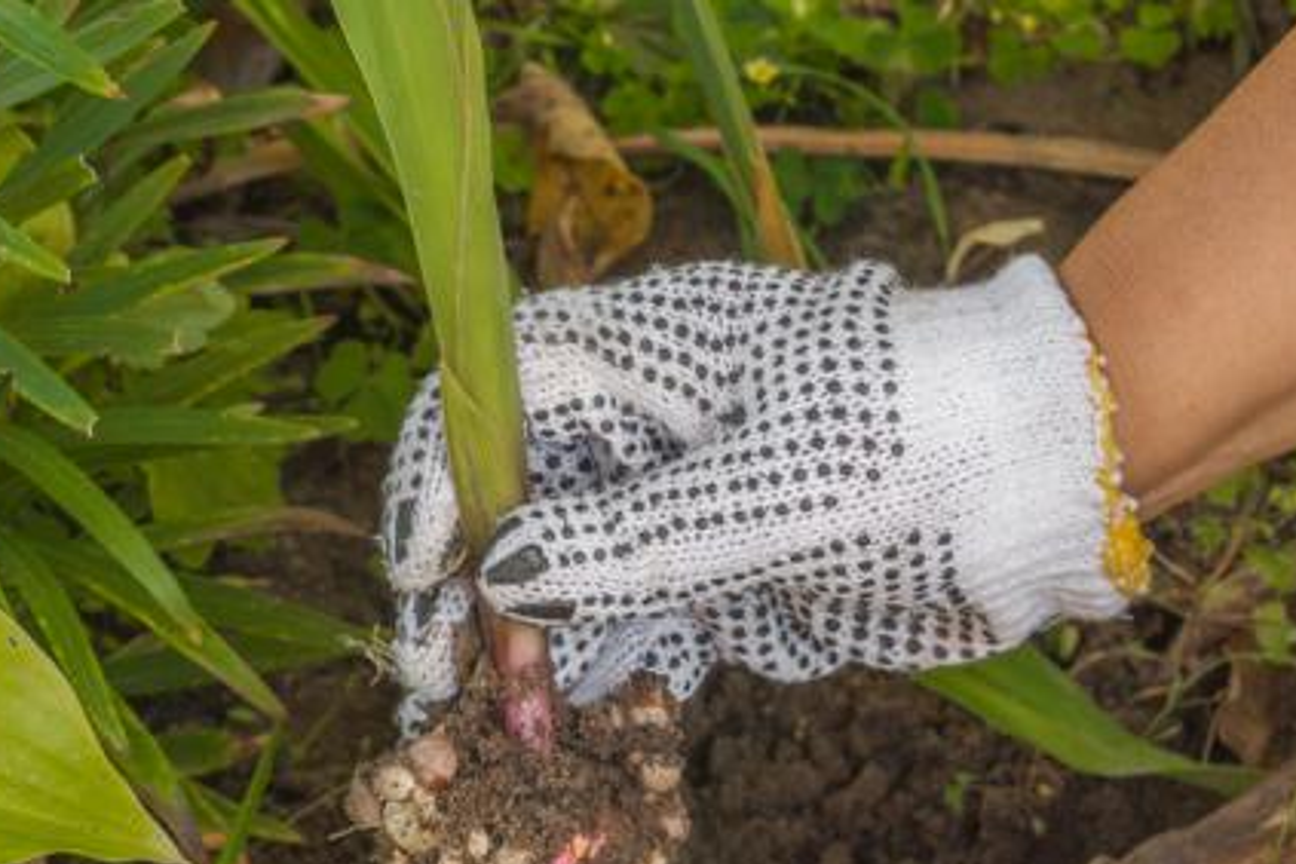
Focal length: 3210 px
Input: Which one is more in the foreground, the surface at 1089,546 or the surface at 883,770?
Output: The surface at 1089,546
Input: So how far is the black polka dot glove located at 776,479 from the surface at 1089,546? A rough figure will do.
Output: 8 centimeters
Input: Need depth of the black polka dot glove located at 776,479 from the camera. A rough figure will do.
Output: 76 centimeters
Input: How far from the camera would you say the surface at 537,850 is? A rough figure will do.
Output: 77 centimeters
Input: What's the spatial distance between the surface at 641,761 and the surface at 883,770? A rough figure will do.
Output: 15 centimeters
